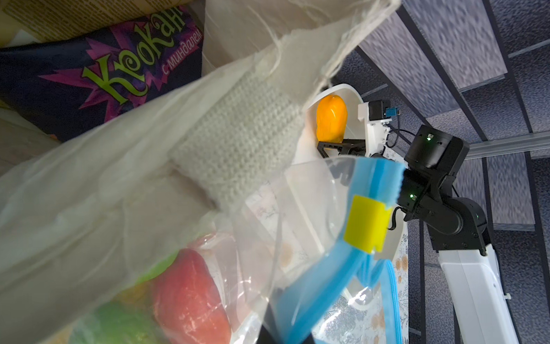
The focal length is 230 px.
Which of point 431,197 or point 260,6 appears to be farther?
point 431,197

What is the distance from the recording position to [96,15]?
16.2cm

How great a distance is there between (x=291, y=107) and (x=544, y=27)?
0.544 meters

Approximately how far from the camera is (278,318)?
0.077m

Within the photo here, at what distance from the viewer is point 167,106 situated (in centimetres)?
8.9

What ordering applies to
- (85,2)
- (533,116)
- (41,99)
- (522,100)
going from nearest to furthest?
(85,2), (41,99), (522,100), (533,116)

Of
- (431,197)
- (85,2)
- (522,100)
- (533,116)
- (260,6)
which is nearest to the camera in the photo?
(260,6)

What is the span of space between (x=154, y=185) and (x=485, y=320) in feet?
1.364

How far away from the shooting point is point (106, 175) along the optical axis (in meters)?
0.074

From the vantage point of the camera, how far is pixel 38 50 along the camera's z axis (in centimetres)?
15.8

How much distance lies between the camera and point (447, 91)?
0.516 meters

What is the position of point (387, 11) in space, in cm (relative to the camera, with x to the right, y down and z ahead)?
(4.6, -6.2, 9.4)

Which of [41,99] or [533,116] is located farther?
[533,116]

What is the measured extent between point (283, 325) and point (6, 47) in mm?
223

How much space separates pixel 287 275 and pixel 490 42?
54.5cm

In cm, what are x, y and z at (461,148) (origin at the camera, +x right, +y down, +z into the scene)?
(26.1, -3.1, 31.9)

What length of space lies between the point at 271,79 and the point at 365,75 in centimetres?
50.4

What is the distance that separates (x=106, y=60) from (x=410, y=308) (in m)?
0.918

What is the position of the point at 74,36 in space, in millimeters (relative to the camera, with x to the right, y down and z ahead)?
(-144, -91, 169)

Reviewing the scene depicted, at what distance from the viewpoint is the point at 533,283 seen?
546 millimetres

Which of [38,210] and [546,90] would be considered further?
[546,90]

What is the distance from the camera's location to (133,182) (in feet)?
0.234

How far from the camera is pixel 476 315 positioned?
300mm
